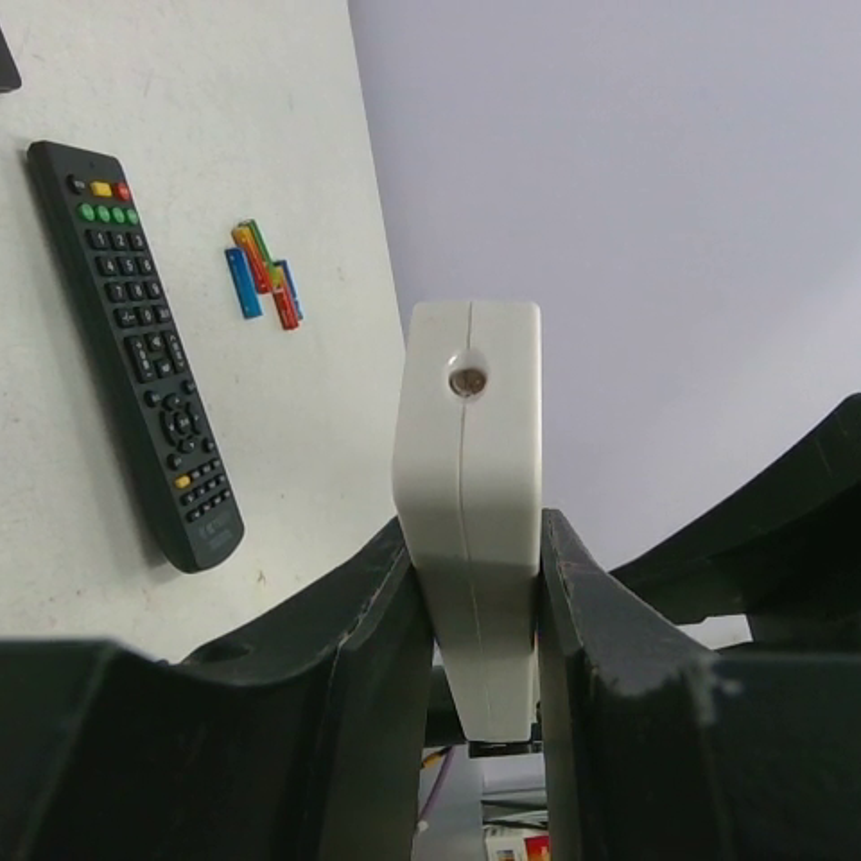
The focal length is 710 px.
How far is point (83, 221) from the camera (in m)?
0.28
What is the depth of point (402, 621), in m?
0.10
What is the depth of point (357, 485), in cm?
58.7
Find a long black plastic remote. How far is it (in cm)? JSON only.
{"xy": [183, 488], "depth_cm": 30.5}
